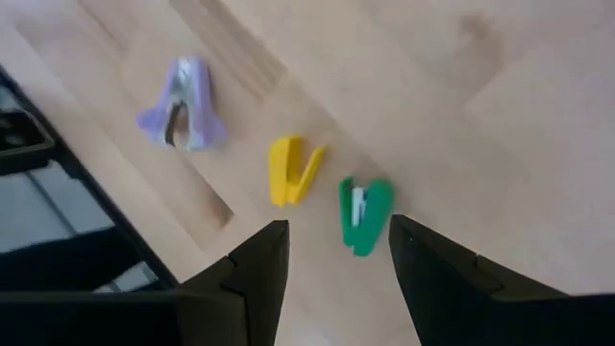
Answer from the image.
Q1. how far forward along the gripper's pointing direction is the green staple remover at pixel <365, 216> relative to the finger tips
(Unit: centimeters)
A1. 4.2 centimeters.

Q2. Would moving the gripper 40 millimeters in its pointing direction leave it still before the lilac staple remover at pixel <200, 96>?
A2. Yes.

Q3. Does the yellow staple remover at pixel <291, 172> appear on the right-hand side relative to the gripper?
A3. No.

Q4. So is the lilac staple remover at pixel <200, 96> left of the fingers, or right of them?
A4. Left!

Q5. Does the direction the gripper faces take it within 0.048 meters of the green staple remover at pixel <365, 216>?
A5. Yes.

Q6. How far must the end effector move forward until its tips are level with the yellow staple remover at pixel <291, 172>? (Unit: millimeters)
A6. About 64 millimeters.

